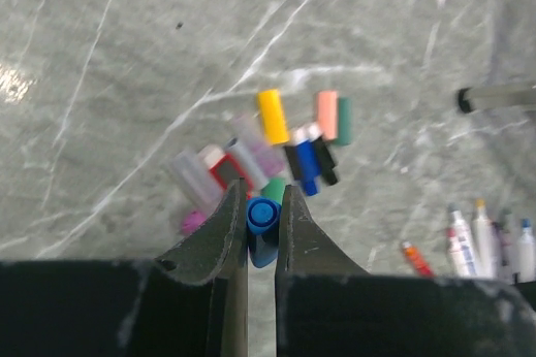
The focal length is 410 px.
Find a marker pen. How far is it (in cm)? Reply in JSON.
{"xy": [326, 163], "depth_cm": 24.4}
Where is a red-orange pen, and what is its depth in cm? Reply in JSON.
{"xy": [411, 253], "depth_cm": 30.6}
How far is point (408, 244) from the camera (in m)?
0.311
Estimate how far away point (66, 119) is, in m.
0.169
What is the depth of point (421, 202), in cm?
32.5
